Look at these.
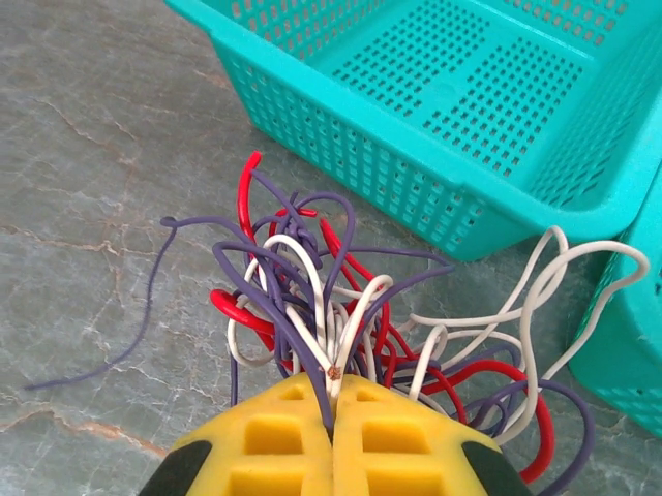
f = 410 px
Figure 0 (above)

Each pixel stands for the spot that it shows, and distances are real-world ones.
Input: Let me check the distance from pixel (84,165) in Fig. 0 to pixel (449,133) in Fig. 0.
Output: 26.6 cm
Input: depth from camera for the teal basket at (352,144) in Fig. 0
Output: 22.2 cm
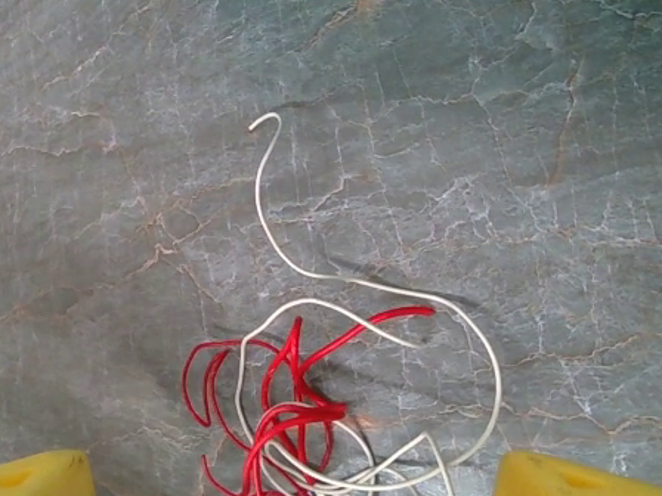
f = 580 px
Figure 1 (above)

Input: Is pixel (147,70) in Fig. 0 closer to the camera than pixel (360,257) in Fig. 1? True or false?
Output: False
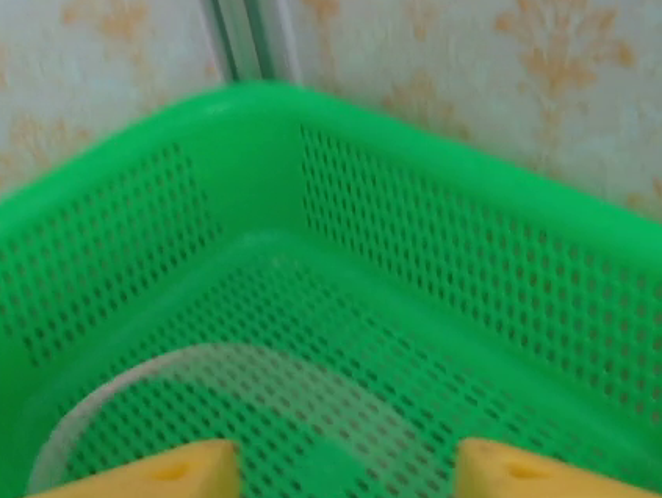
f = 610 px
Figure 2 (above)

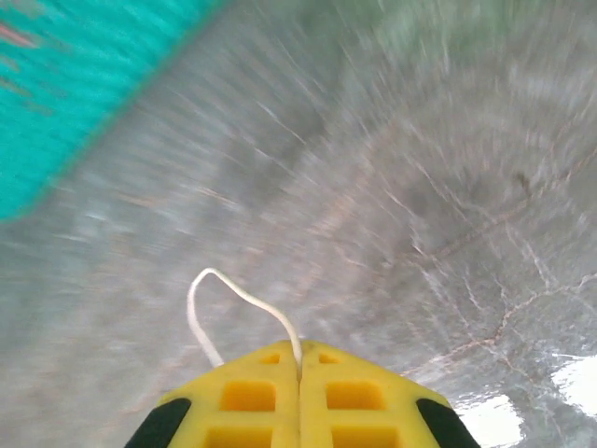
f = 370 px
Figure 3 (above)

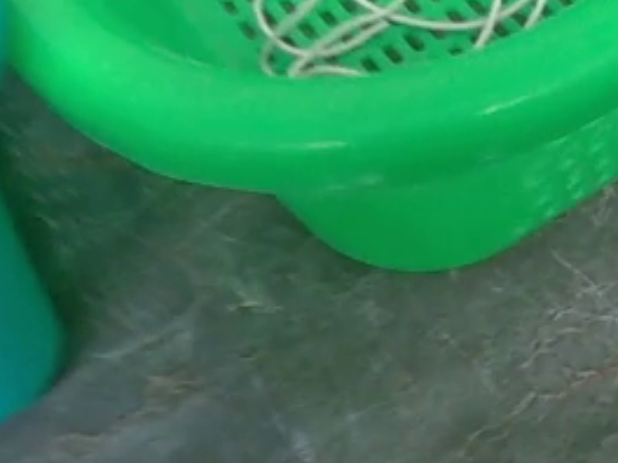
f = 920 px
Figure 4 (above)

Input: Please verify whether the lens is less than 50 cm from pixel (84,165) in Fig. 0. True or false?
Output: True
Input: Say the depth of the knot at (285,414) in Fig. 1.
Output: 23.8 cm
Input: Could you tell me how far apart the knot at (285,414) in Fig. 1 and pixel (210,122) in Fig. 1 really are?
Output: 13.6 cm
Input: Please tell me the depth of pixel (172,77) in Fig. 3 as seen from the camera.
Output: 17.4 cm
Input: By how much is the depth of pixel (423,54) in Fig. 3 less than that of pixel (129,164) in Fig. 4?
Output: 11.1 cm
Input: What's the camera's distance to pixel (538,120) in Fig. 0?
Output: 33.2 cm
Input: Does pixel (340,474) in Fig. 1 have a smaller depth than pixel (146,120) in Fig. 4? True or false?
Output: False
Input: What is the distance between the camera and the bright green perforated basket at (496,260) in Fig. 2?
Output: 28.6 cm
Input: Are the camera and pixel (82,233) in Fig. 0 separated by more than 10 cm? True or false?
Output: True
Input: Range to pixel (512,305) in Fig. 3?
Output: 12.8 cm
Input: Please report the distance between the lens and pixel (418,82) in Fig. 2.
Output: 30.7 cm
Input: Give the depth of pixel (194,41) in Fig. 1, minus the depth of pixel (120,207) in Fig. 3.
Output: 8.4 cm
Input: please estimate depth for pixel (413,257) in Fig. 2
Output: 32.7 cm
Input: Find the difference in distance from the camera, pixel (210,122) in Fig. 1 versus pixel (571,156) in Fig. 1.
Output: 7.4 cm
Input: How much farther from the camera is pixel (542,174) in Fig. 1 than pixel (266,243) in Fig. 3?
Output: 3.6 cm
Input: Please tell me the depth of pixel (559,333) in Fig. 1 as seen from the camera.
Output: 19.2 cm
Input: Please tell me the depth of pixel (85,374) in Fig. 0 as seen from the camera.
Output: 20.9 cm
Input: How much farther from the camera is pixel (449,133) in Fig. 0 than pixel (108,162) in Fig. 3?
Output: 12.5 cm
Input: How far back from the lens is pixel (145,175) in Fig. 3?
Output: 18.2 cm
